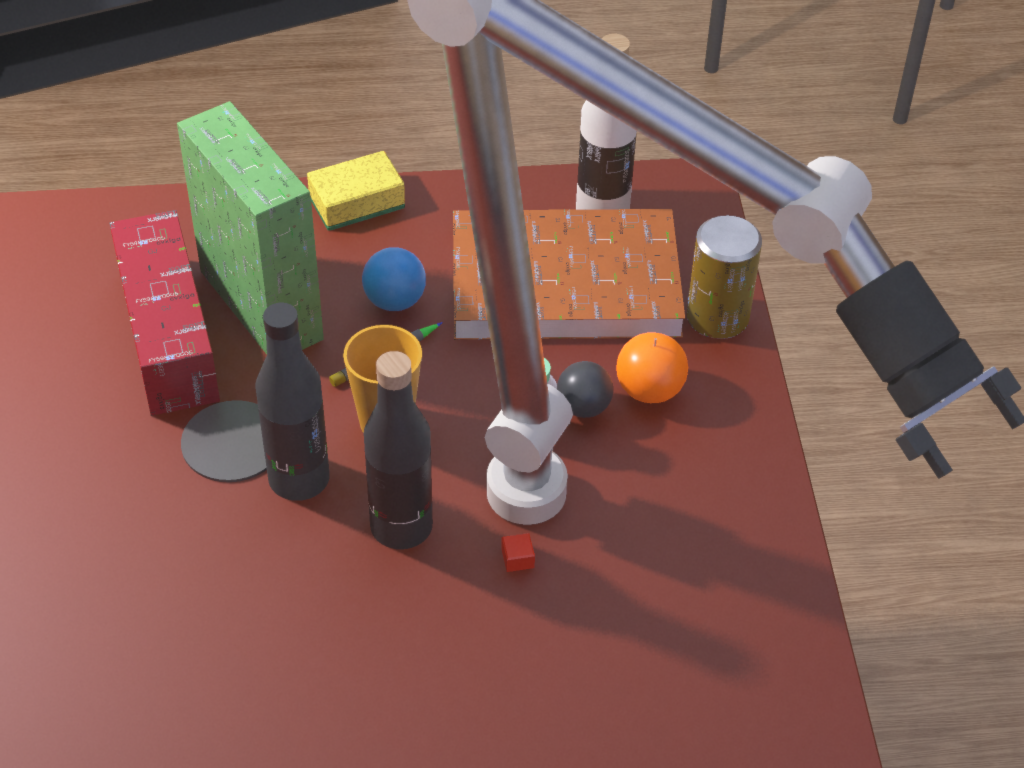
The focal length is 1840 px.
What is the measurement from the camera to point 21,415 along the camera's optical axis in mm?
1843

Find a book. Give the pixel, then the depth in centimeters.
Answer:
(584, 274), 194.2 centimeters

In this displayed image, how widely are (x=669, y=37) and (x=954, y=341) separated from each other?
7.694 feet

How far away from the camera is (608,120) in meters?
1.922

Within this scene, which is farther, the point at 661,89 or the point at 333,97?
the point at 333,97

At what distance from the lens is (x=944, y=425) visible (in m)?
3.035

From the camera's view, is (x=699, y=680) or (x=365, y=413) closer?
(x=699, y=680)

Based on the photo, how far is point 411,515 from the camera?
1.707 meters

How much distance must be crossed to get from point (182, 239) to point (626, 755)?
2.332 feet

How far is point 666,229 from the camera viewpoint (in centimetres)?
198.8

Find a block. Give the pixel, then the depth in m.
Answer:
(518, 552), 1.716 m

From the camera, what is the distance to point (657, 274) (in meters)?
1.944

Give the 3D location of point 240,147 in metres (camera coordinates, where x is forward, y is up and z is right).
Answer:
(1.795, 0.230, -0.264)

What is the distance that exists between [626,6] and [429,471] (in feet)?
7.366

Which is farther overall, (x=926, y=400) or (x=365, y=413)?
(x=365, y=413)

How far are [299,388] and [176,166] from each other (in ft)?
6.039

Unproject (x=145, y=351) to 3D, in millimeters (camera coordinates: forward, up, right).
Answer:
(1801, 32, -358)

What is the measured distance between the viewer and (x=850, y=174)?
1447 mm

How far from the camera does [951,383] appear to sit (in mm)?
1416
